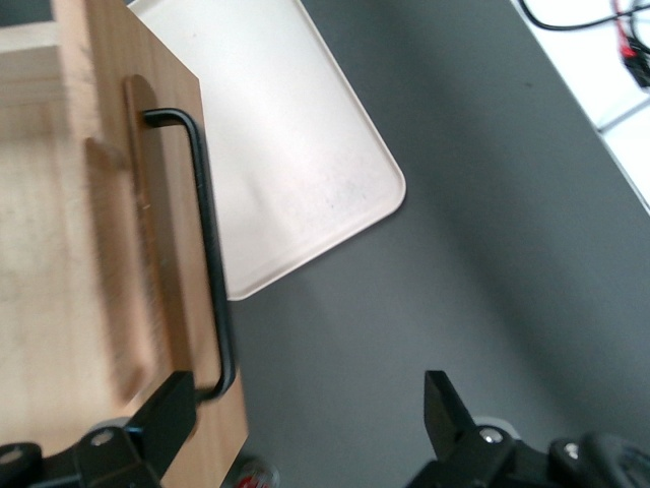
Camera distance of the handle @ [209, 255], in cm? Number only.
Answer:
19.9
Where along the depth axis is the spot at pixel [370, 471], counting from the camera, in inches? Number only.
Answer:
19.2
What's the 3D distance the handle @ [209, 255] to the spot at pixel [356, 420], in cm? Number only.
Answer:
37.1
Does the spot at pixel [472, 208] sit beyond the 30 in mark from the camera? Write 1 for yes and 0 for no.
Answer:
0
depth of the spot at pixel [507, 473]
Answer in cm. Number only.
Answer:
8.5
